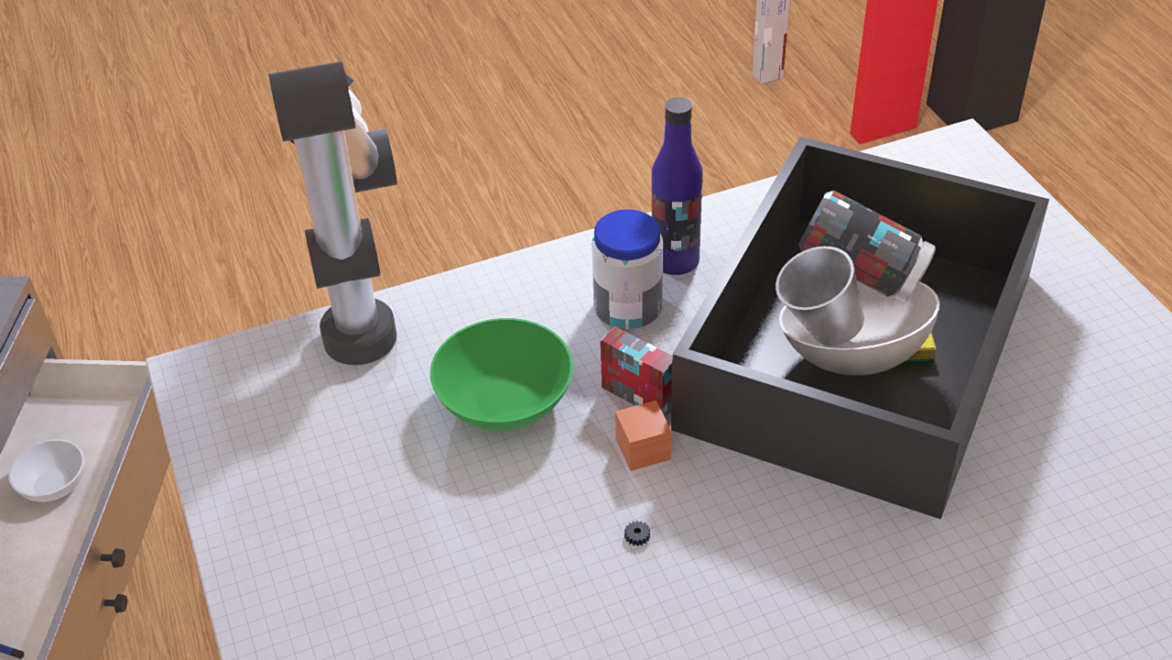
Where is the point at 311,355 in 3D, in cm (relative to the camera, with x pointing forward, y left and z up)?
(163.2, 31.9, -2.9)

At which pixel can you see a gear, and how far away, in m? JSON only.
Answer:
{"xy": [637, 533], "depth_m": 1.437}

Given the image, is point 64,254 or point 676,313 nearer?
point 676,313

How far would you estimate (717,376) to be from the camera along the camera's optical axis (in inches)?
56.75

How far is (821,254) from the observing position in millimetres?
1502

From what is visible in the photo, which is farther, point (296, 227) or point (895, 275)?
point (296, 227)

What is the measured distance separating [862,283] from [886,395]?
12.9cm

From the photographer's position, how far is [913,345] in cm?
147.2

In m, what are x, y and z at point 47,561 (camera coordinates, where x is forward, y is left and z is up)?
(1.990, 0.765, -0.328)

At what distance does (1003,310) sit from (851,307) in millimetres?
162

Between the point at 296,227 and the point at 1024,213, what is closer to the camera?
the point at 1024,213

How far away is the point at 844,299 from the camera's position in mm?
1454

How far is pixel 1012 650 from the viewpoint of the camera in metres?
1.33

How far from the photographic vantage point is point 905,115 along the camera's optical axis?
10.415 ft

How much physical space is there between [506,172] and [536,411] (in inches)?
65.46

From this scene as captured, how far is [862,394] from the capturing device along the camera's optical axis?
1.56 m

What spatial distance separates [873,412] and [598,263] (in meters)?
0.37

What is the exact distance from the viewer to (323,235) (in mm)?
1487
